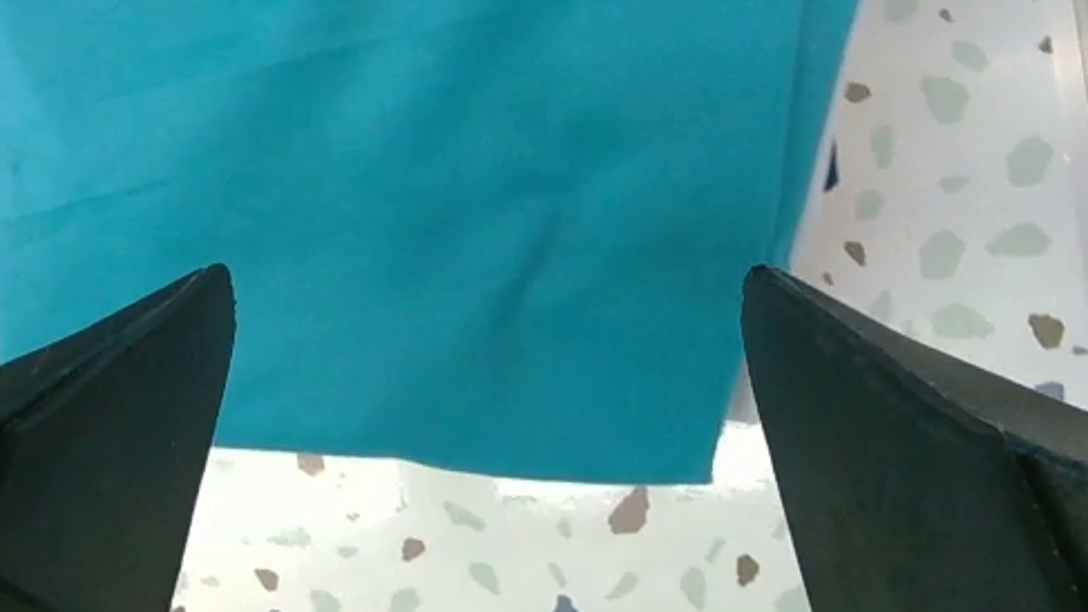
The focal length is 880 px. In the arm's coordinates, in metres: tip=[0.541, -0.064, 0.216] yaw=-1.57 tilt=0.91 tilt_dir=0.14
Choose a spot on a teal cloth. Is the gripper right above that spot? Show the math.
Teal cloth: at (443, 34)
Where the gripper would land: (543, 256)
Offset right in the image ≈ -0.022 m
Offset up in the image ≈ 0.055 m
Image right, in the arm's axes = (cos(yaw), sin(yaw)) = (cos(-1.57), sin(-1.57)) = (0.001, -1.000)
Image up, in the arm's axes = (-sin(yaw), cos(yaw)) = (1.000, 0.001)
Move = offset right · image right + offset up · image up = -0.022 · (0.001, -1.000) + 0.055 · (1.000, 0.001) = (0.055, 0.022) m
Target = tip + move = (0.541, -0.064) + (0.055, 0.022) = (0.596, -0.042) m
Length of the move = √(0.055² + 0.022²) = 0.059 m
Lined up (within 0.02 m)? 0.059 ≥ 0.02, so no
